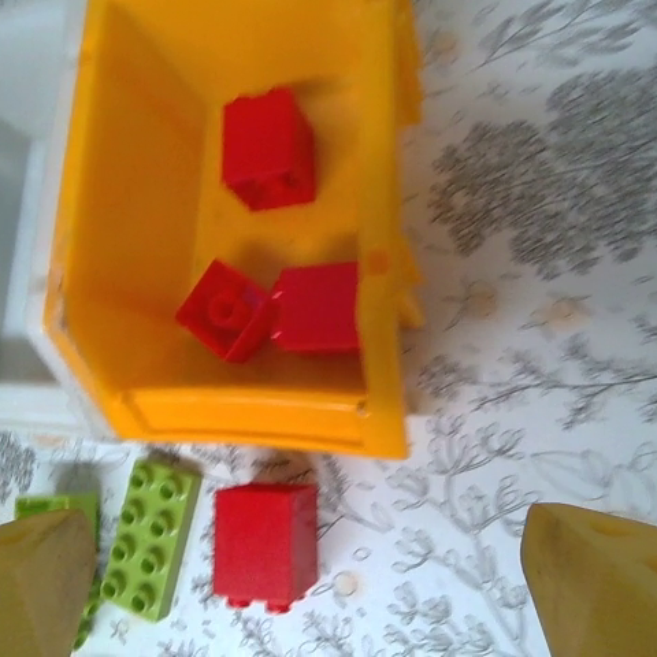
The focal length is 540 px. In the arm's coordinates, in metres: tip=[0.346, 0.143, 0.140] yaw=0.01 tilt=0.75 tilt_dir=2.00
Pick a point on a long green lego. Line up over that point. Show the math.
Long green lego: at (140, 578)
Spot straight below the gripper: (421, 487)
Error right in the picture ≈ -0.123 m
Error up in the picture ≈ -0.038 m
Picture right, in the arm's axes = (cos(yaw), sin(yaw)) = (cos(0.01), sin(0.01)) = (1.000, 0.010)
Picture up, in the arm's axes = (-sin(yaw), cos(yaw)) = (-0.010, 1.000)
Move = error right · picture right + error up · picture up = -0.123 · (1.000, 0.010) + (-0.038) · (-0.010, 1.000) = (-0.123, -0.039) m
Target = tip + move = (0.346, 0.143) + (-0.123, -0.039) = (0.223, 0.104) m
Length of the move = √((-0.123)² + (-0.039)²) = 0.129 m
Lined up before the move (within 0.02 m)? 0.129 ≥ 0.02, so no
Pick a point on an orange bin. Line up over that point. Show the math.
Orange bin: at (149, 215)
Spot straight below the gripper: (421, 487)
Error right in the picture ≈ -0.099 m
Error up in the picture ≈ 0.114 m
Picture right, in the arm's axes = (cos(yaw), sin(yaw)) = (cos(0.01), sin(0.01)) = (1.000, 0.010)
Picture up, in the arm's axes = (-sin(yaw), cos(yaw)) = (-0.010, 1.000)
Move = error right · picture right + error up · picture up = -0.099 · (1.000, 0.010) + 0.114 · (-0.010, 1.000) = (-0.100, 0.113) m
Target = tip + move = (0.346, 0.143) + (-0.100, 0.113) = (0.246, 0.256) m
Length of the move = √((-0.100)² + 0.113²) = 0.151 m
Lined up before the move (within 0.02 m)? 0.151 ≥ 0.02, so no
